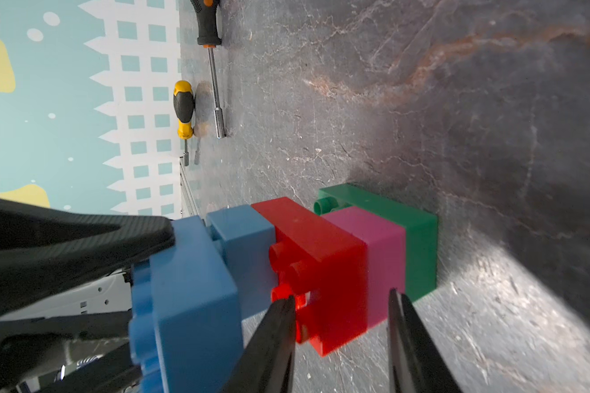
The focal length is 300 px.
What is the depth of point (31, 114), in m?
0.550
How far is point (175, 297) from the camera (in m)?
0.077
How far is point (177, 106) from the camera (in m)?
0.499
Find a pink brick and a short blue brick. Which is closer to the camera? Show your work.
Pink brick: pixel (383, 235), depth ~ 10.8 cm
Short blue brick: pixel (187, 319), depth ~ 7.2 cm
Compare the depths: 7.2 < 10.8
Closer: short blue brick
